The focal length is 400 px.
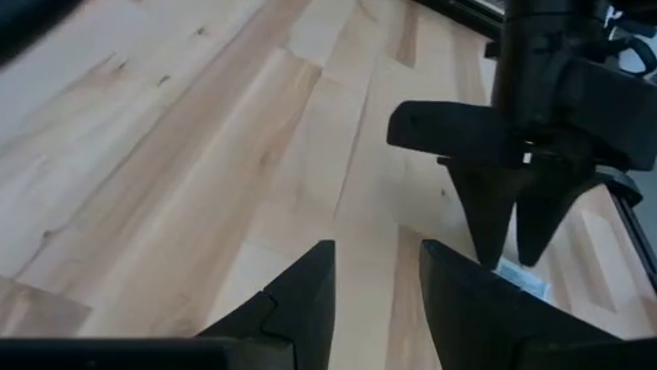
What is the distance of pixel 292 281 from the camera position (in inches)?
3.07

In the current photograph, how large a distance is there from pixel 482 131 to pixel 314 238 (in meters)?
0.110

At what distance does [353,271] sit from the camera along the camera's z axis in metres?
0.223

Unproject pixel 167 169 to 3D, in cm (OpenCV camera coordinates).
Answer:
(-9.0, -0.9, 22.6)

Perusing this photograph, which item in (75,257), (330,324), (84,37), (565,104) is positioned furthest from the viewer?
(84,37)

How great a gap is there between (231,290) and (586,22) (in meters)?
0.225

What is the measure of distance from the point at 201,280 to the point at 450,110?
15.2cm

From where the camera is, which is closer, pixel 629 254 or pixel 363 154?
pixel 363 154

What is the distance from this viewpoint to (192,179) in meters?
0.227

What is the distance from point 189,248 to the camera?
7.82 inches

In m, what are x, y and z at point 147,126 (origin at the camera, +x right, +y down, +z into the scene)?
(-0.108, -0.035, 0.242)

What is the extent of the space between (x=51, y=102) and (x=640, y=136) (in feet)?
1.015

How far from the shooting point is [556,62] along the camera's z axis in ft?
0.675

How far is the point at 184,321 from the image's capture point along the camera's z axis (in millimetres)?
175

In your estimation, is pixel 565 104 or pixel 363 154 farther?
pixel 363 154

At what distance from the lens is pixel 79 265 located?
175 mm

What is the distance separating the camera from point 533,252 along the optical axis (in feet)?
0.872

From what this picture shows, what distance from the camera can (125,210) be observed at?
20.0cm

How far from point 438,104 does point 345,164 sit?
9.0 centimetres

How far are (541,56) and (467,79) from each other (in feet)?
0.866

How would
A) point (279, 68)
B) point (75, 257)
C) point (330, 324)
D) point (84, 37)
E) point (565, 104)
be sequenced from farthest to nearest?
point (279, 68)
point (84, 37)
point (565, 104)
point (75, 257)
point (330, 324)

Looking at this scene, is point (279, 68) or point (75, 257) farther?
point (279, 68)

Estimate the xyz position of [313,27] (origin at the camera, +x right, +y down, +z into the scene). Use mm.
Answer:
(-15, -159, 405)
